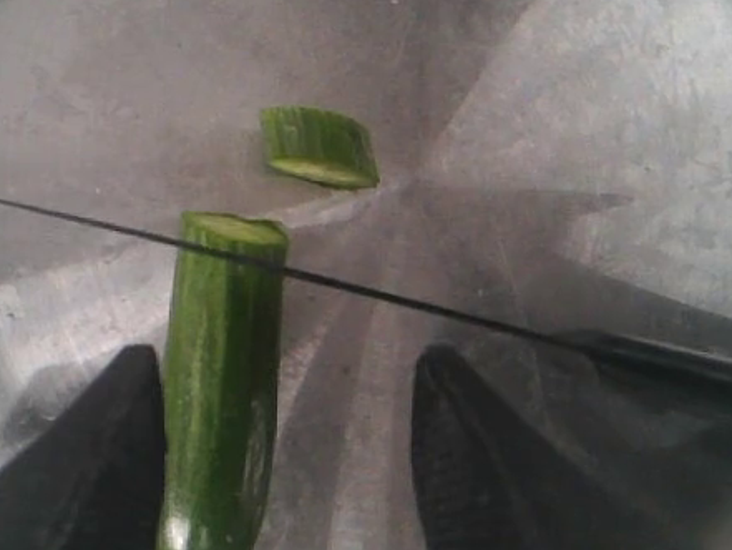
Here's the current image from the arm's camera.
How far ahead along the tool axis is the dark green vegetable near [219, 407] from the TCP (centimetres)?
4.2 cm

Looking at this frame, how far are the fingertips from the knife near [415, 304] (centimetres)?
8.5 cm

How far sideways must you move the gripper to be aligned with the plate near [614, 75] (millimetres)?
87 mm right

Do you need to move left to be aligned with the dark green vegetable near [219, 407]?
yes

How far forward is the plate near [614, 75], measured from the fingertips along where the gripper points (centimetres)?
11.2 cm

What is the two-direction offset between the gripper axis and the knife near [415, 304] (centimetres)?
3.1 cm right, 2.5 cm down

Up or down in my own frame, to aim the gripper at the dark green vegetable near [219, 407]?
down

